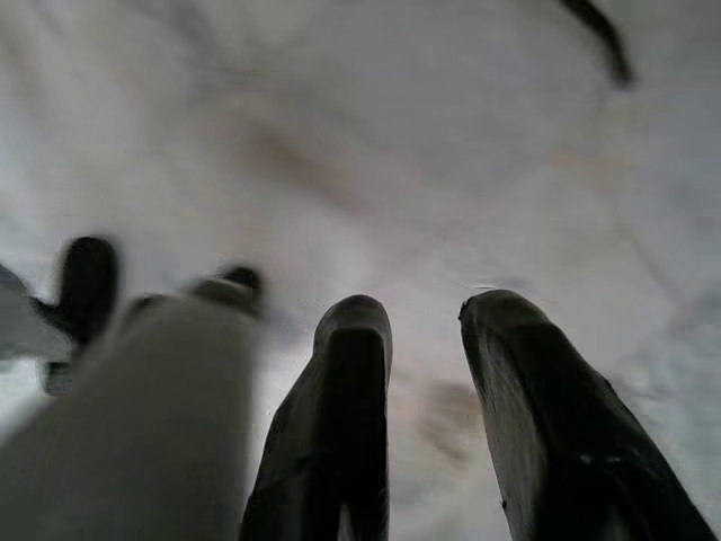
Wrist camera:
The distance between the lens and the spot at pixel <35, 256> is 574 mm.
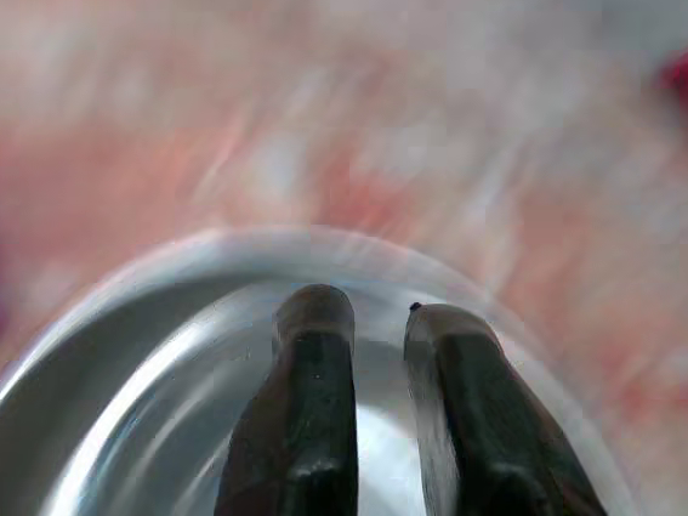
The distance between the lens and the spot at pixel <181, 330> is 171 mm.
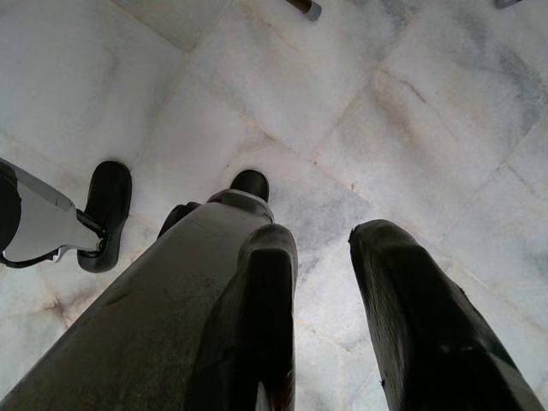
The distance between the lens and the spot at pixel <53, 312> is 658 mm.
